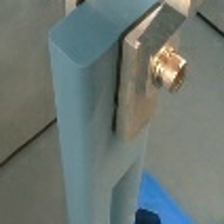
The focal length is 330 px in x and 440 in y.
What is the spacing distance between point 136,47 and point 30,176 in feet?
1.173

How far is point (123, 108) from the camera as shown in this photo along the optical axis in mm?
136

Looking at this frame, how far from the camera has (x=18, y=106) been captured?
0.455 m

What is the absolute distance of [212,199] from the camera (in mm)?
453

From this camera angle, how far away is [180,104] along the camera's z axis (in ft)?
1.766

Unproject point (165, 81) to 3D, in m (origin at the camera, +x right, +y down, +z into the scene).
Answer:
(0.019, -0.008, 0.123)

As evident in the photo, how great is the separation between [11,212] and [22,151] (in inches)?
2.97

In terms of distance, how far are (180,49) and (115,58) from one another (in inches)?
19.97

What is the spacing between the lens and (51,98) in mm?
487

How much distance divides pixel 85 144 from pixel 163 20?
2.00 inches

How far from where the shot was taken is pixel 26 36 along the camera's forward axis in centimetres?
46.0

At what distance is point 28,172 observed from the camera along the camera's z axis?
449 mm

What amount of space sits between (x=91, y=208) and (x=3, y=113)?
30.3 centimetres

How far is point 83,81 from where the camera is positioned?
0.121m

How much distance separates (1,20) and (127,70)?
1.169 feet

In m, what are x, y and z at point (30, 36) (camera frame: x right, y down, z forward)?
(-0.113, -0.077, 0.464)

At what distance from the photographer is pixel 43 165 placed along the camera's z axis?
1.495 ft

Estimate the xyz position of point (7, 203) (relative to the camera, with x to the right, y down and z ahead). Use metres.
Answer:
(-0.138, 0.090, 0.421)
